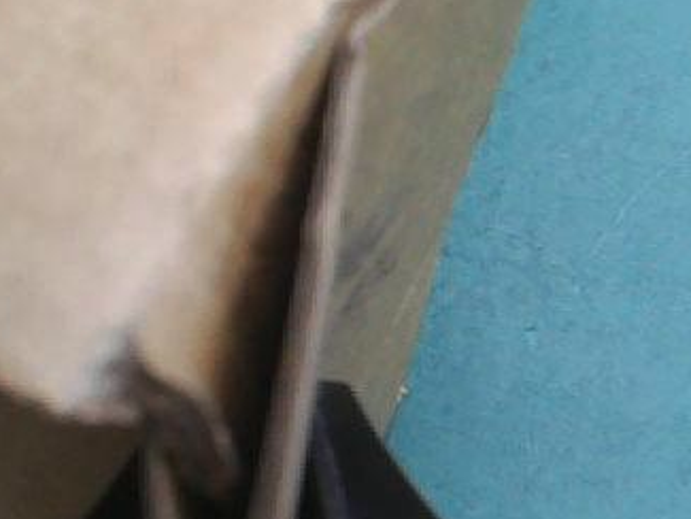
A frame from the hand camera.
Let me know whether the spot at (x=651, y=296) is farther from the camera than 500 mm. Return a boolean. false
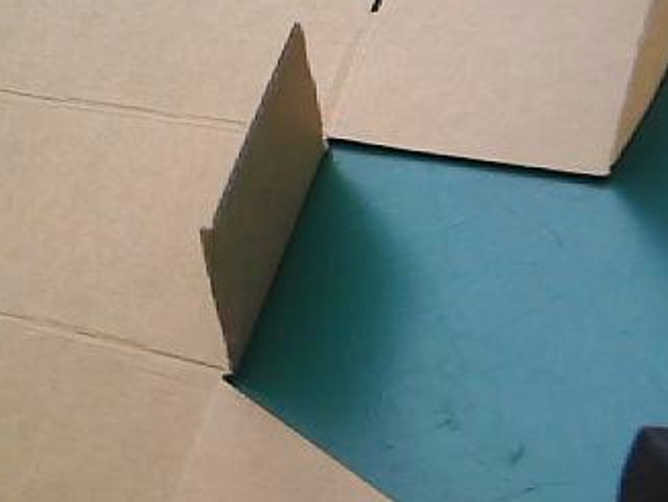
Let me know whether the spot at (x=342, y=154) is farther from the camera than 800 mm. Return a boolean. false
